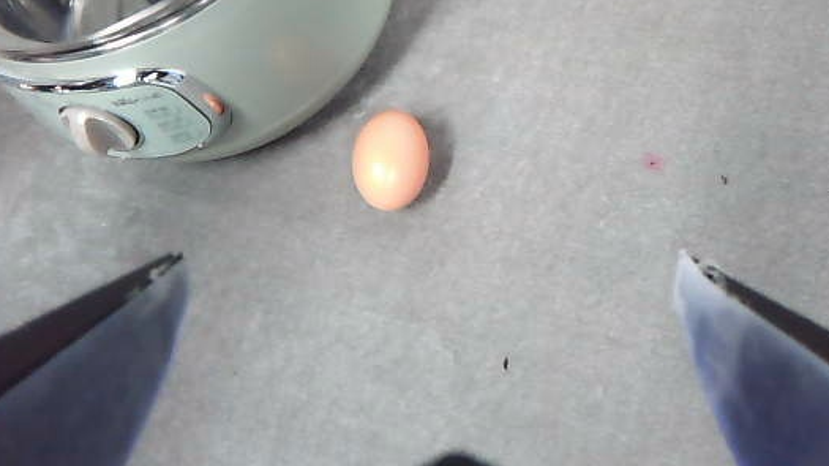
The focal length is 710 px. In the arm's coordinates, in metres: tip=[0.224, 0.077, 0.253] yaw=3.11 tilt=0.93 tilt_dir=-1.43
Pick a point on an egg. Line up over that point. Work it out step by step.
Egg: pixel (392, 144)
Spot straight below the gripper: (555, 446)
Offset right in the picture ≈ -0.074 m
Offset up in the picture ≈ 0.146 m
Picture right, in the arm's axes = (cos(yaw), sin(yaw)) = (cos(3.11), sin(3.11)) = (-1.000, 0.032)
Picture up, in the arm's axes = (-sin(yaw), cos(yaw)) = (-0.032, -1.000)
Move = offset right * picture right + offset up * picture up = -0.074 * (-1.000, 0.032) + 0.146 * (-0.032, -1.000) = (0.069, -0.148) m
Goal = tip + move = (0.224, 0.077) + (0.069, -0.148) = (0.293, -0.071) m
Distance to move = sqrt(0.069^2 + (-0.148)^2) = 0.163 m
Lined up before the move (within 0.02 m)? 0.163 >= 0.02, so no
